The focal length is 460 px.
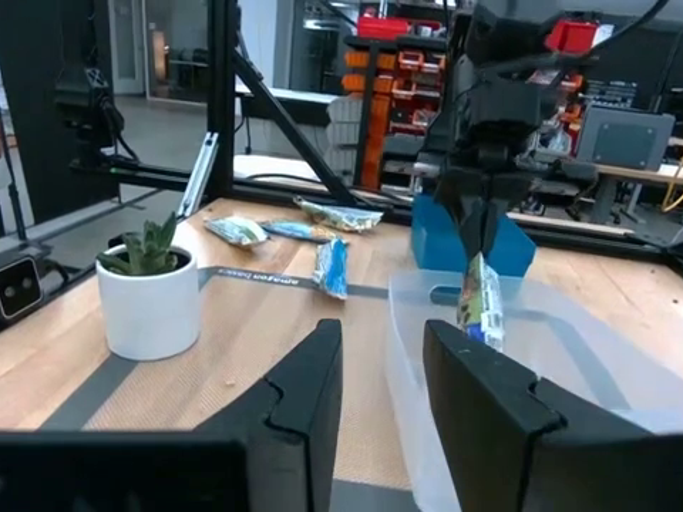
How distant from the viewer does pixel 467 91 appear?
384mm

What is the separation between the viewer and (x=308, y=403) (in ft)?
0.214

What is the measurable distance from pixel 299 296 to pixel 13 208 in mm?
2599

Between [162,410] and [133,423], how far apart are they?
0.020 metres

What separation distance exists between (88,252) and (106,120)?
6.625ft

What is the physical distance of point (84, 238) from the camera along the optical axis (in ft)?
8.695

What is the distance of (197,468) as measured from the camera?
35 mm

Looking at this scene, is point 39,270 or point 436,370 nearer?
point 436,370

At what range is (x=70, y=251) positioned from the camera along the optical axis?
247.0 centimetres

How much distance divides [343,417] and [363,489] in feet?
0.201

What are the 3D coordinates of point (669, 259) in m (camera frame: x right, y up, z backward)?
(0.496, -0.005, -0.696)

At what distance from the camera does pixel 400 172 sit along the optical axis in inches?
16.21

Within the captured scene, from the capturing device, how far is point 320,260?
53.5cm

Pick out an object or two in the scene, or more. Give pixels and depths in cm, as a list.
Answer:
- worktop (51,384): 32.0 cm

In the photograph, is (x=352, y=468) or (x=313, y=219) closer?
(x=352, y=468)

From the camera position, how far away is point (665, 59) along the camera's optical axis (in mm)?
3311

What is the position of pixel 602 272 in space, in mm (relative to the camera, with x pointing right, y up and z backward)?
(364, -23, -644)

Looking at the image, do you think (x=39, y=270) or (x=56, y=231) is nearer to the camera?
(x=39, y=270)
